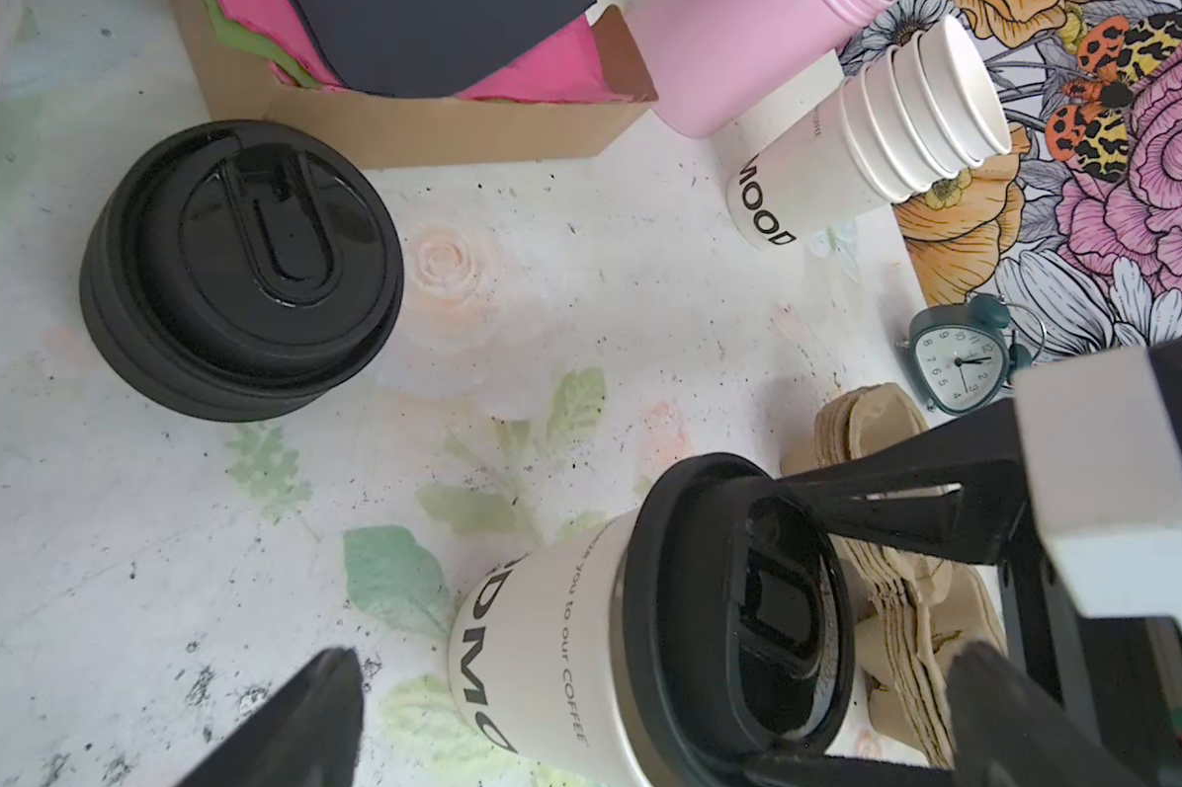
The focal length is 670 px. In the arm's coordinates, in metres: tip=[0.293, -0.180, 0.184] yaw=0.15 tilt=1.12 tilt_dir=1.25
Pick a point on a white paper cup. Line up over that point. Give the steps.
White paper cup: pixel (535, 649)
Where the gripper would land: (281, 678)
Error right in the picture ≈ 0.051 m
Error up in the picture ≈ 0.008 m
Picture right, in the arm's axes = (cos(yaw), sin(yaw)) = (cos(0.15), sin(0.15)) = (0.989, 0.149)
Picture up, in the arm's axes = (-sin(yaw), cos(yaw)) = (-0.149, 0.989)
Move = error right × picture right + error up × picture up = 0.051 × (0.989, 0.149) + 0.008 × (-0.149, 0.989) = (0.049, 0.016) m
New position = tip + move = (0.293, -0.180) + (0.049, 0.016) = (0.342, -0.164) m
Length of the move = √(0.049² + 0.016²) = 0.052 m
Lined up to begin with (within 0.02 m)? 0.052 ≥ 0.02, so no
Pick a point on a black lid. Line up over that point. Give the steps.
Black lid: pixel (244, 275)
Where the gripper would land: (281, 678)
Error right in the picture ≈ -0.047 m
Error up in the picture ≈ 0.099 m
Picture right, in the arm's axes = (cos(yaw), sin(yaw)) = (cos(0.15), sin(0.15)) = (0.989, 0.149)
Picture up, in the arm's axes = (-sin(yaw), cos(yaw)) = (-0.149, 0.989)
Move = error right × picture right + error up × picture up = -0.047 × (0.989, 0.149) + 0.099 × (-0.149, 0.989) = (-0.061, 0.091) m
New position = tip + move = (0.293, -0.180) + (-0.061, 0.091) = (0.232, -0.089) m
Length of the move = √((-0.061)² + 0.091²) = 0.110 m
Lined up to begin with (within 0.02 m)? 0.110 ≥ 0.02, so no
